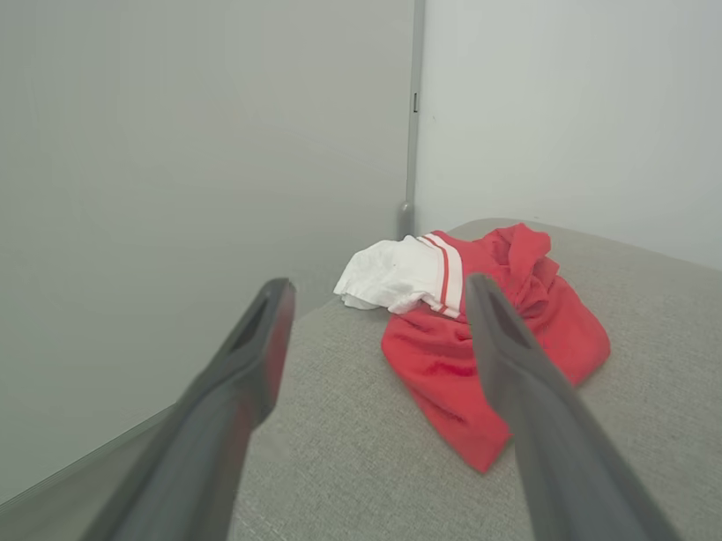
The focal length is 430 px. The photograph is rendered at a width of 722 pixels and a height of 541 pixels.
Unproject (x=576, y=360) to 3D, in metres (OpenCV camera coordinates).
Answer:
(0.148, 0.063, 0.290)

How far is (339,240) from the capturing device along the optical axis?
832 millimetres

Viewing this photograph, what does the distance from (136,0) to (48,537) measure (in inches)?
27.29

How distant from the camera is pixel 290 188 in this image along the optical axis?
70.8 centimetres

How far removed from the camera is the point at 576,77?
2.124 feet

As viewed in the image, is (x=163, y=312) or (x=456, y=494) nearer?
(x=456, y=494)

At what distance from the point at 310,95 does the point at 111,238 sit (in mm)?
347

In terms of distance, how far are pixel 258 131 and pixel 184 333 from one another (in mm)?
313

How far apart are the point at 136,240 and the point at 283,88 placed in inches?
11.51

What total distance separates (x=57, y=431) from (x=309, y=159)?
508 mm

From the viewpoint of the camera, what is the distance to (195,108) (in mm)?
561

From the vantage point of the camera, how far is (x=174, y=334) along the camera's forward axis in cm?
64.8

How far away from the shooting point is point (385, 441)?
27.4 centimetres

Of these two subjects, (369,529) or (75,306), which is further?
(75,306)

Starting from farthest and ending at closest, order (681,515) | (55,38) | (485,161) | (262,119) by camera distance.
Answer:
(485,161) → (262,119) → (55,38) → (681,515)

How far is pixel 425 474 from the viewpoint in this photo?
0.827ft

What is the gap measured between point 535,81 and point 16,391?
0.840 meters

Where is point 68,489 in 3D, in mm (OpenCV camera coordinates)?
(-400, 300, 620)

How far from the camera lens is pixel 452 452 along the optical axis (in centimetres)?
25.9

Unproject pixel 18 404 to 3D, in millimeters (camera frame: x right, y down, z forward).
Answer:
(-399, 157, 531)

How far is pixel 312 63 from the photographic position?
2.165ft

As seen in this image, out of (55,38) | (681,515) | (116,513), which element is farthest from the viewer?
(55,38)

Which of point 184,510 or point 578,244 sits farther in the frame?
point 578,244
